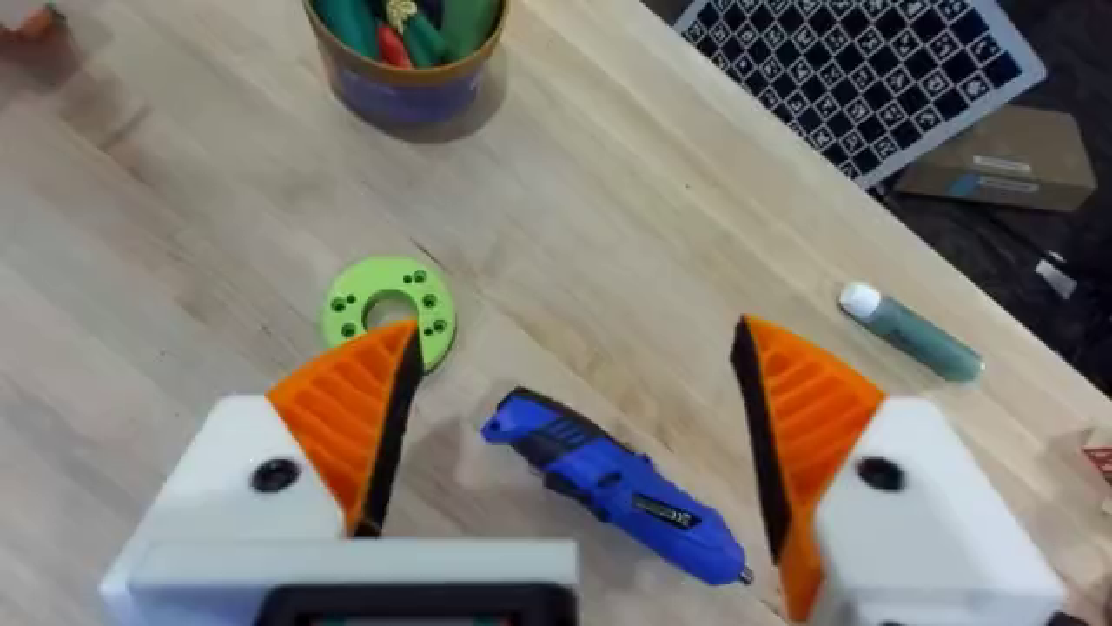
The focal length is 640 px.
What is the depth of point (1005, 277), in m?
1.904
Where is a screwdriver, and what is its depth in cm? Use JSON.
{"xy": [619, 496], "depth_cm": 36.5}
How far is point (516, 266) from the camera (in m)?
0.492
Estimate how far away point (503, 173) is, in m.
0.510
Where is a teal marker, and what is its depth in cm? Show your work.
Pixel: (913, 331)
Edges: (841, 289), (977, 374)
Apparent span = sqrt((977 - 841)^2 + (374 - 289)^2) = 160 px
Actual span: about 13.7 cm
Distance = focal length * actual span / apparent span = 640 * 13.7 / 160 = 54.8 cm
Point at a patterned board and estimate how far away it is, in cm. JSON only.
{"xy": [853, 70], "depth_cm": 145.4}
